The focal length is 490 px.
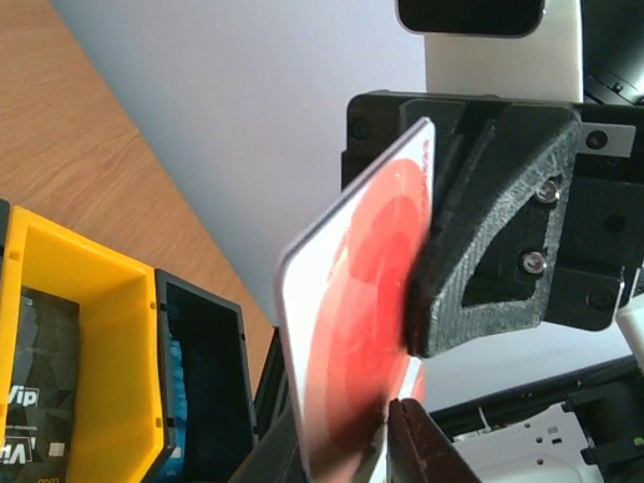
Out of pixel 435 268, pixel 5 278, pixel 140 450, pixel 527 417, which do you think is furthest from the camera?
pixel 527 417

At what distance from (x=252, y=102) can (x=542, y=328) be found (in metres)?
0.546

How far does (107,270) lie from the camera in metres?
0.372

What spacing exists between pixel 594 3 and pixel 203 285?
0.502 meters

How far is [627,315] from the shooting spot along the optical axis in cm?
27.6

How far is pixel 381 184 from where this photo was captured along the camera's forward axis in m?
0.072

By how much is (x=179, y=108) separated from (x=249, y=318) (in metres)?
0.288

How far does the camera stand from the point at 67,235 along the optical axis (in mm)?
334

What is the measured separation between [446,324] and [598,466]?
0.381 m

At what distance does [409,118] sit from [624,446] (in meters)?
0.376

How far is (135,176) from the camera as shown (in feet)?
1.829

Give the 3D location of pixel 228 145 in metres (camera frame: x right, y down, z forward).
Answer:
(-0.122, -0.127, 0.649)

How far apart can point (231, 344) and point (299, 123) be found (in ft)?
0.978

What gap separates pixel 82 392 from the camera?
0.369 metres

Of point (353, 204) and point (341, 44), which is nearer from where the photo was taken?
point (353, 204)

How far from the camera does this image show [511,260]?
0.138m

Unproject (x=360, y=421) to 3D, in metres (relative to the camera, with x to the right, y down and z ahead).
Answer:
(0.007, 0.031, 0.084)

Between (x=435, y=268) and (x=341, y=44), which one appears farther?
(x=341, y=44)

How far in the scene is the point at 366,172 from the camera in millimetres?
70

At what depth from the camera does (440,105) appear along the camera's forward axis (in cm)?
13.9

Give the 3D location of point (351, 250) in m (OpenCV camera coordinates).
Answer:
(0.004, 0.001, 0.067)

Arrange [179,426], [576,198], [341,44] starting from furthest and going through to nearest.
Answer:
1. [341,44]
2. [179,426]
3. [576,198]

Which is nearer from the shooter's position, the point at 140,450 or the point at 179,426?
the point at 140,450
